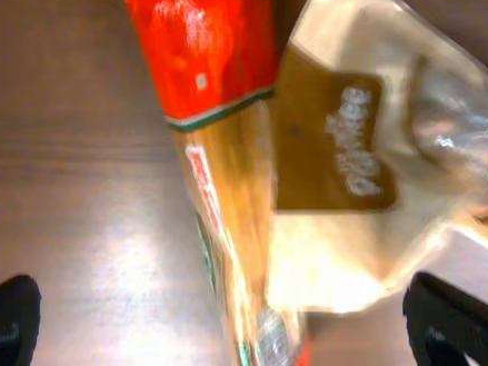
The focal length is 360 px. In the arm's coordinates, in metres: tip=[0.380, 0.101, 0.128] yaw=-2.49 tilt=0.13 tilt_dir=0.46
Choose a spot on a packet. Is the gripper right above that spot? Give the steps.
Packet: pixel (200, 17)
Going straight down, the gripper lands at: (255, 166)
Error right in the picture ≈ -0.024 m
Error up in the picture ≈ 0.065 m
Picture right, in the arm's axes = (cos(yaw), sin(yaw)) = (cos(-2.49), sin(-2.49)) = (-0.795, -0.606)
Picture up, in the arm's axes = (-sin(yaw), cos(yaw)) = (0.606, -0.795)
Move = error right · picture right + error up · picture up = -0.024 · (-0.795, -0.606) + 0.065 · (0.606, -0.795) = (0.058, -0.037) m
Goal = tip + move = (0.380, 0.101) + (0.058, -0.037) = (0.438, 0.064) m
Distance to move = √(0.058² + (-0.037)²) = 0.069 m
Lined up (within 0.02 m)? 0.069 ≥ 0.02, so no
